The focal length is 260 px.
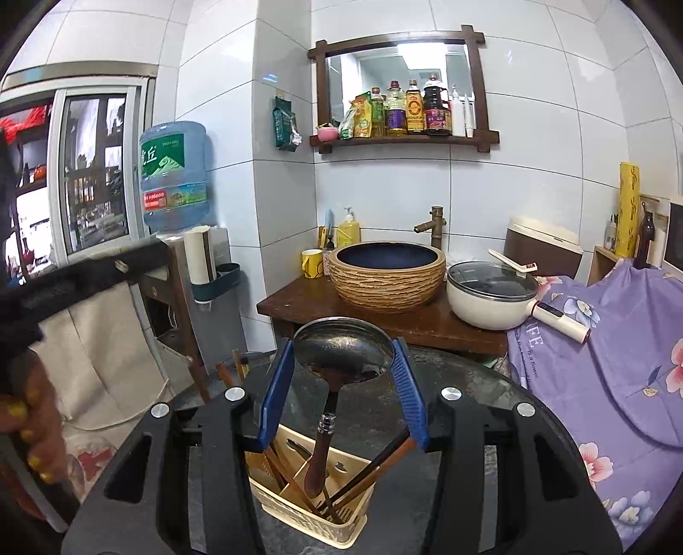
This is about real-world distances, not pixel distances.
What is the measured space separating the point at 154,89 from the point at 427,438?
4.528ft

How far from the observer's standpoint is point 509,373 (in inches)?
21.47

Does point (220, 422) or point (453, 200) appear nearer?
point (220, 422)

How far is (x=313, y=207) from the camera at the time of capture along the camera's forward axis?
116.0 cm

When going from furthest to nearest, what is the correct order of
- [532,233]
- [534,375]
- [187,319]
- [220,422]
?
[187,319] → [532,233] → [534,375] → [220,422]

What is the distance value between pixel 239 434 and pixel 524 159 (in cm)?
113.3

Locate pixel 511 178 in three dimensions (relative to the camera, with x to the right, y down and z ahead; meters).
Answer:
(0.660, -0.377, 0.812)

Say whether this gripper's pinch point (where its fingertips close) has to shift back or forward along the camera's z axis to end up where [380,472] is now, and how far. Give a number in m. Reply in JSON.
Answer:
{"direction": "forward", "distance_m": 0.032}

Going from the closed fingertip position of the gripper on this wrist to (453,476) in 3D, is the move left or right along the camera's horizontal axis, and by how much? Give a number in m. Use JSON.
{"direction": "right", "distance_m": 0.025}

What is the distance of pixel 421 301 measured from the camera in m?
0.76

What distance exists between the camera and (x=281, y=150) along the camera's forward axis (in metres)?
0.89

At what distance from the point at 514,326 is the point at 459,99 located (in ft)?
2.62

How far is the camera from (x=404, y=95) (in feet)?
2.65

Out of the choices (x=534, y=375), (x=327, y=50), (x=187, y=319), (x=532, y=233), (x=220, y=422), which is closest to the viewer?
(x=220, y=422)

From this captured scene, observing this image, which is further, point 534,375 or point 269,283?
point 269,283

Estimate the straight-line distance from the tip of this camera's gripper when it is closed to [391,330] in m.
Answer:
0.58

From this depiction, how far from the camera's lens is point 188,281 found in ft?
2.50

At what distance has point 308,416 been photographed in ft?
1.38

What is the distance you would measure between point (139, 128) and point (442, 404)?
1287 mm

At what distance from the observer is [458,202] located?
934mm

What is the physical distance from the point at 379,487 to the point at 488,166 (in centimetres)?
104.7

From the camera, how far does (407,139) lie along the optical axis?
86.0 centimetres

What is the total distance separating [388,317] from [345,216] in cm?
56.4

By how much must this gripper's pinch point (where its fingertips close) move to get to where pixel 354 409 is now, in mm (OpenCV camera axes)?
(22, 208, 307)

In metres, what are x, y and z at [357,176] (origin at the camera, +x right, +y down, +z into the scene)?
(0.067, -0.423, 1.065)

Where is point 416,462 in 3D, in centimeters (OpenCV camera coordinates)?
(11.4, 28.3, 31.2)
